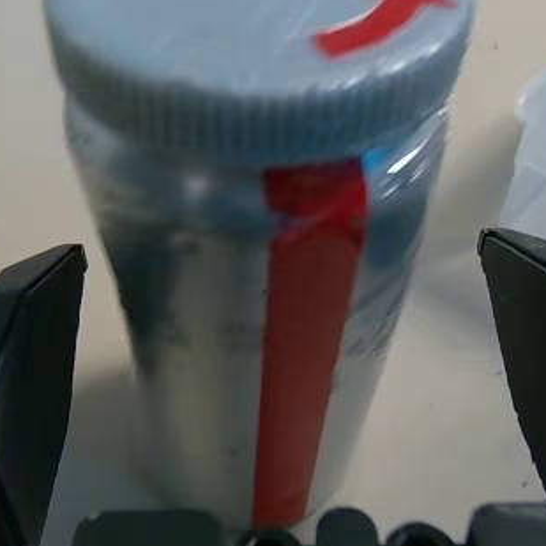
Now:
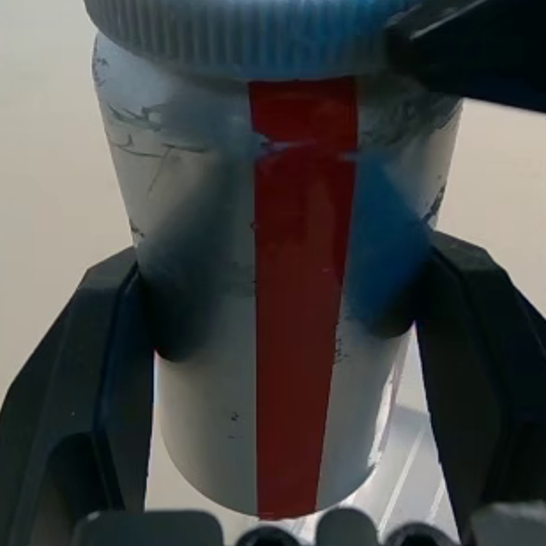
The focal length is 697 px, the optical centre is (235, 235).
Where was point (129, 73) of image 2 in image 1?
moved
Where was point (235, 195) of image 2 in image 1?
moved
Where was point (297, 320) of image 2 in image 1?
moved
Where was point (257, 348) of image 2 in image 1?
moved
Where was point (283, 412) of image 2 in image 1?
moved
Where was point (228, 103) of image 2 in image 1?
moved
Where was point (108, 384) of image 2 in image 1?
on the gripper
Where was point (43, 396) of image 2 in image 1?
on the gripper
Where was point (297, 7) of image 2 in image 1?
moved
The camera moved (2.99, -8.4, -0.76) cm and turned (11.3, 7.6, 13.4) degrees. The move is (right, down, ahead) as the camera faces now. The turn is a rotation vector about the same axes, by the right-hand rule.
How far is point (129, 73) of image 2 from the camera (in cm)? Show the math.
In image 1: it moved, so can't triangulate
Estimated depth ≈ 8.7 cm
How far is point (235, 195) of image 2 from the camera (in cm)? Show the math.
In image 1: it moved, so can't triangulate
Estimated depth ≈ 8.6 cm
